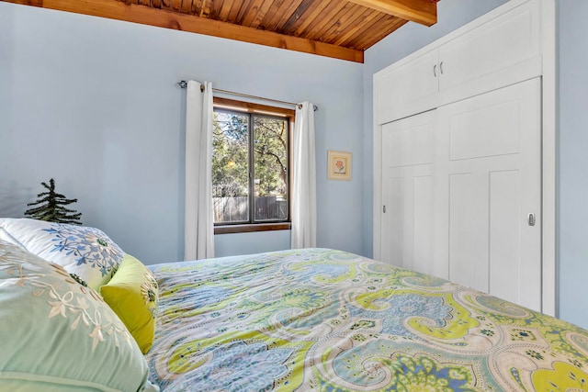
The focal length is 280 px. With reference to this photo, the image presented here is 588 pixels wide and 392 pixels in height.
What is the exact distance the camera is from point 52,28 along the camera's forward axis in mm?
2256

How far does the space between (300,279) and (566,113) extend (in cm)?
193

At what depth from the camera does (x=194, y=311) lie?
104 centimetres

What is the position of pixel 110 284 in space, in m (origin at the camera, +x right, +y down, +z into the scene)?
(-0.55, 0.27, 0.85)

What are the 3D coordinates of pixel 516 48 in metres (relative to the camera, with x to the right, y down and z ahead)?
(1.54, -1.02, 1.94)

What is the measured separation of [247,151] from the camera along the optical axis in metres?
2.99

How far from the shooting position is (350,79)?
3.36m

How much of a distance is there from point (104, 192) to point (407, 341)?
252 centimetres

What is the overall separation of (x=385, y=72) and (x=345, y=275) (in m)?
2.46

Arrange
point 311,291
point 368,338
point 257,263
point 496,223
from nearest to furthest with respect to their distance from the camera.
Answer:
point 368,338 < point 311,291 < point 257,263 < point 496,223

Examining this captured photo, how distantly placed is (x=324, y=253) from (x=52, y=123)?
7.76ft

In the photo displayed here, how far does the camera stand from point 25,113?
2.17 metres

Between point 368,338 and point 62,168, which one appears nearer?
point 368,338

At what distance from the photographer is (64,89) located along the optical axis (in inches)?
89.6

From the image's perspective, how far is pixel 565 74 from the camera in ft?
5.72

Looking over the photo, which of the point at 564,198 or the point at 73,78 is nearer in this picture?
the point at 564,198

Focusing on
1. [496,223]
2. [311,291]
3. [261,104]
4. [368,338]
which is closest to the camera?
[368,338]

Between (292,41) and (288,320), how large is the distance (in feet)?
9.85

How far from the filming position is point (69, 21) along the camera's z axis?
90.5 inches

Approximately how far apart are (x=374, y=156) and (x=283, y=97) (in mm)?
1207

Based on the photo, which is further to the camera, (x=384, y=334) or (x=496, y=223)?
(x=496, y=223)

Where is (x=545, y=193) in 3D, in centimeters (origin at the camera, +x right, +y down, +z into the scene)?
(161, -2, 180)

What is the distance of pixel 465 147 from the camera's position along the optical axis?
89.2 inches
